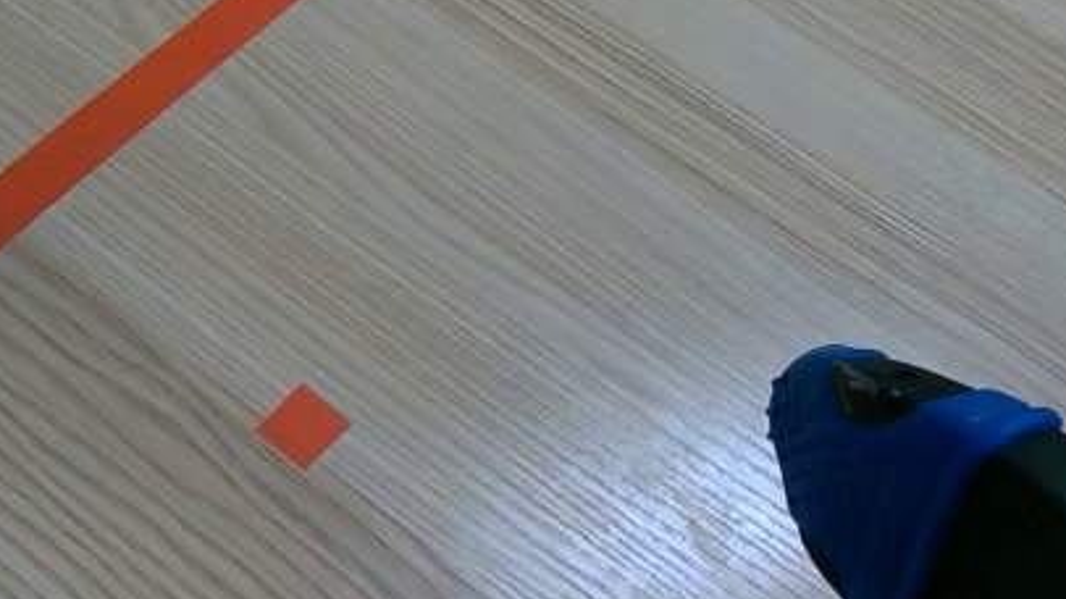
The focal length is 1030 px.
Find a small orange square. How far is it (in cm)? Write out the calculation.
Pixel: (300, 421)
Opposite edges: (279, 450), (327, 402)
Span in pixels = √((327 - 279)² + (450 - 402)²) = 68 px
Real span ≈ 2.0 cm
Depth = focal length · real span / span in pixels = 1030 · 2.0 / 68 = 30.3 cm
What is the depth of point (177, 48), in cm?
34.7
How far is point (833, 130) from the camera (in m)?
0.377
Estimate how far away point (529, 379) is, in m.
0.316
